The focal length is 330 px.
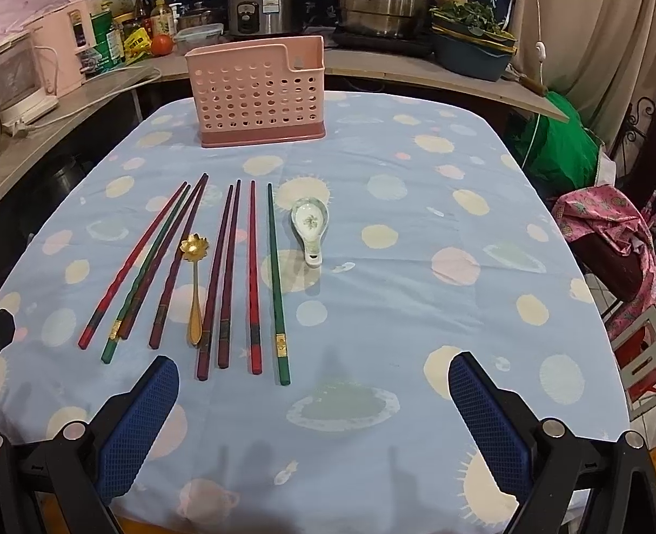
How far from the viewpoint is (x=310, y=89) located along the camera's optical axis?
0.418 meters

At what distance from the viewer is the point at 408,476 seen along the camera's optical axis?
0.597ft

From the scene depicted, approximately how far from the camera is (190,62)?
0.359 meters

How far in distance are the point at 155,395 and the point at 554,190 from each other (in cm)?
111.3

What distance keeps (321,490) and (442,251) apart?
238 mm

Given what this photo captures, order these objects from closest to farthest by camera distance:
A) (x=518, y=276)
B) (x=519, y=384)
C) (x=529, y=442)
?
(x=529, y=442)
(x=519, y=384)
(x=518, y=276)

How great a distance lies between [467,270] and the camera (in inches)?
11.80

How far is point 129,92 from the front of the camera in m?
0.651

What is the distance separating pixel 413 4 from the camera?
68.2 cm

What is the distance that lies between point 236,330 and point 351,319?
9.2cm

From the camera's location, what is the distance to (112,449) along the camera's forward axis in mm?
61

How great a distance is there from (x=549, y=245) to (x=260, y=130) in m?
0.412

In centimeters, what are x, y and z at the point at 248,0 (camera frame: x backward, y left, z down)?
(-73.7, 22.6, -78.5)

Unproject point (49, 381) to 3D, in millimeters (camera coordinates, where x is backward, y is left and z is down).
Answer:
(-204, 241, 101)

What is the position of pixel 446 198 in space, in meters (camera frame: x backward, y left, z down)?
(-0.372, -0.140, -0.080)

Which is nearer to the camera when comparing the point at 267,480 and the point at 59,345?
the point at 267,480

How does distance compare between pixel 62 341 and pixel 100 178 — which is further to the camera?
pixel 100 178

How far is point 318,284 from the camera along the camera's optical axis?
0.944ft

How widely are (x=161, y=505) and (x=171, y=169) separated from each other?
1.330 ft

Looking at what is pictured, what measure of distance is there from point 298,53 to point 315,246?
1.022 feet

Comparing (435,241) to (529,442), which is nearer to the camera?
(529,442)

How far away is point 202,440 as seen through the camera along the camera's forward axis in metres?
0.193

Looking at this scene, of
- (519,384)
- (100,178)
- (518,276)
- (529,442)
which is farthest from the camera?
(100,178)
